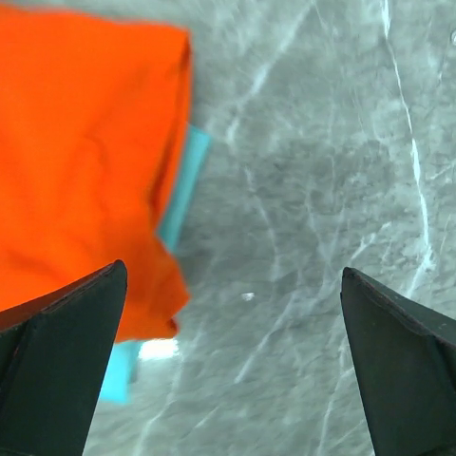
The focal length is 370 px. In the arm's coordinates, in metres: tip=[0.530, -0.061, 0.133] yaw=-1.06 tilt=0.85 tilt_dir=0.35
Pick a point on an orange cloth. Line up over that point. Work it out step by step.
Orange cloth: at (68, 104)
Where the gripper would land: (211, 247)
Offset right in the picture ≈ -0.082 m
Offset up in the picture ≈ 0.084 m
Picture right, in the arm's axes = (cos(yaw), sin(yaw)) = (cos(-1.06), sin(-1.06)) = (0.489, -0.872)
Picture up, in the arm's axes = (-sin(yaw), cos(yaw)) = (0.872, 0.489)
Move = offset right × picture right + offset up × picture up = -0.082 × (0.489, -0.872) + 0.084 × (0.872, 0.489) = (0.033, 0.113) m
Target = tip + move = (0.530, -0.061) + (0.033, 0.113) = (0.563, 0.052) m
Distance to move = √(0.033² + 0.113²) = 0.118 m
Lined up to begin with (within 0.02 m)? 0.118 ≥ 0.02, so no
